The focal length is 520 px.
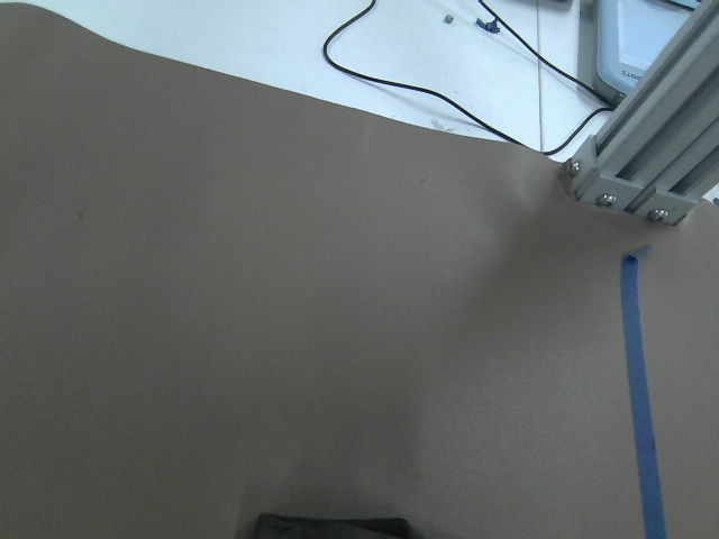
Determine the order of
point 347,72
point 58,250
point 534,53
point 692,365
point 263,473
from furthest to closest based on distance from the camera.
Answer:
point 534,53 > point 347,72 > point 692,365 > point 58,250 > point 263,473

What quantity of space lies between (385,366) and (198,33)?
38.4 centimetres

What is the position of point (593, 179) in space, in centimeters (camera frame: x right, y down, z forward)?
(13.0, -5.2, 29.1)

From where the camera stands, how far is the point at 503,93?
50.6 centimetres

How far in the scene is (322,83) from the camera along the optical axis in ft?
1.531

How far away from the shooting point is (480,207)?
0.955ft

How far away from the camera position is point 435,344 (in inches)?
9.61

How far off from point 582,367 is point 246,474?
0.163 metres

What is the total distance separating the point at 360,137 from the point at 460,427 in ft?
0.551

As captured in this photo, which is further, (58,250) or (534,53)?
(534,53)

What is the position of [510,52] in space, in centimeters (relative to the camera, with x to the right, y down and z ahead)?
(15.7, -23.0, 54.4)

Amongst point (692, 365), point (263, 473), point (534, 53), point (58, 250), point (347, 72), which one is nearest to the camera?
point (263, 473)

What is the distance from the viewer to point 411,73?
1.630 feet

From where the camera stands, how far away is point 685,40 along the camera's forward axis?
9.30 inches

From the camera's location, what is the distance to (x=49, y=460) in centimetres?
19.0

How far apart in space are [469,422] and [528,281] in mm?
85

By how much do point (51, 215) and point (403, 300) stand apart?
168 mm

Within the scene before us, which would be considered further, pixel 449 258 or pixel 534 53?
pixel 534 53

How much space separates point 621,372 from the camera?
0.837ft

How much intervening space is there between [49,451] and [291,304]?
0.356 feet

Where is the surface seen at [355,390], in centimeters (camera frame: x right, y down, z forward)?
(-0.2, 5.1, 22.6)

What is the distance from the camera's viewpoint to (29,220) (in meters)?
0.236

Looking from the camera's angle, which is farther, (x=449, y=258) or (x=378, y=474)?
(x=449, y=258)
